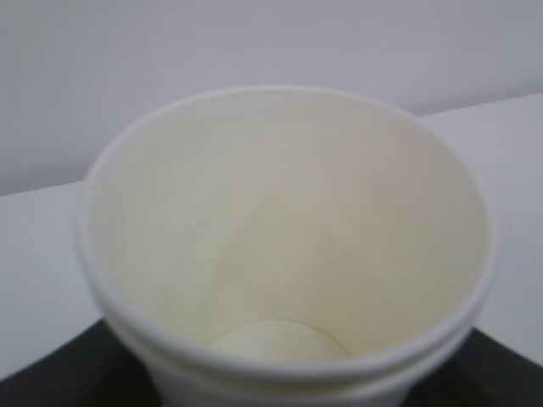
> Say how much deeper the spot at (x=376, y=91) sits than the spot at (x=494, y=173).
Around 0.076 m deeper.
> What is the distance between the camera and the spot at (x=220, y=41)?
Roughly 0.306 m.
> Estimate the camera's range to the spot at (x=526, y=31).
0.407 m from the camera.
